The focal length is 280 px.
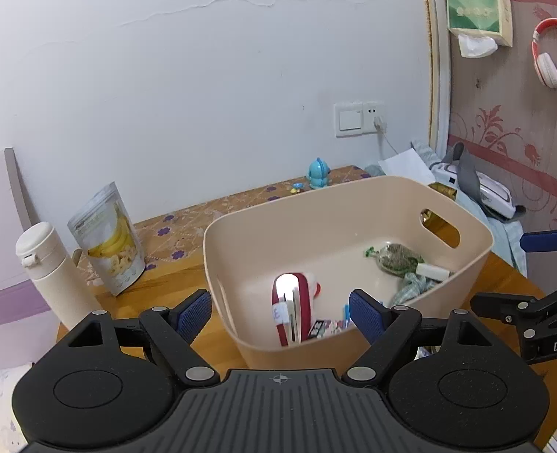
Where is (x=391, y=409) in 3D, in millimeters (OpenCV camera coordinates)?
(24, 40, 46)

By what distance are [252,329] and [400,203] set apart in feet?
0.906

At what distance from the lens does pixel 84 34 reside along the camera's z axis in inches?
13.46

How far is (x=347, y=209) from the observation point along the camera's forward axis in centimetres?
38.1

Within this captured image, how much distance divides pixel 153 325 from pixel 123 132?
0.545 metres

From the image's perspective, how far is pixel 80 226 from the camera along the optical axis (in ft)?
1.064

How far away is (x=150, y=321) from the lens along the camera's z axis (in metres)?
0.085

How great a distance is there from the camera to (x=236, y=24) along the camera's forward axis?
1.513ft

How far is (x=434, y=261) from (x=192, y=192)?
0.517 meters

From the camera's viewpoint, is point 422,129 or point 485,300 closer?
point 485,300

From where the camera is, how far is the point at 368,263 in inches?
15.44

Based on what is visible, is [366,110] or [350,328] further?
[366,110]

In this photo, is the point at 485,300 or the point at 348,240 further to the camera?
the point at 348,240

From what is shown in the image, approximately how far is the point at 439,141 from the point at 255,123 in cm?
63.5

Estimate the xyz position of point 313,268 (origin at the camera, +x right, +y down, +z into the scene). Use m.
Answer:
(0.050, 0.061, 0.393)

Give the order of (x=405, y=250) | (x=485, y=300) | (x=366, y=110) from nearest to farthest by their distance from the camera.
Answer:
(x=485, y=300) → (x=405, y=250) → (x=366, y=110)

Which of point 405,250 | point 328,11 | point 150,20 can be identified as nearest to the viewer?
point 405,250

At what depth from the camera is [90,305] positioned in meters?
0.289

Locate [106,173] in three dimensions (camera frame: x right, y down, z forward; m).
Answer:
(-0.378, -0.117, 0.509)

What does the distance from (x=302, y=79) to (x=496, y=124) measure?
575 mm

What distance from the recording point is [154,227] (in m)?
0.561

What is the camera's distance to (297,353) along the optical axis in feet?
0.563

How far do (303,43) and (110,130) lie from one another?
47.0 centimetres
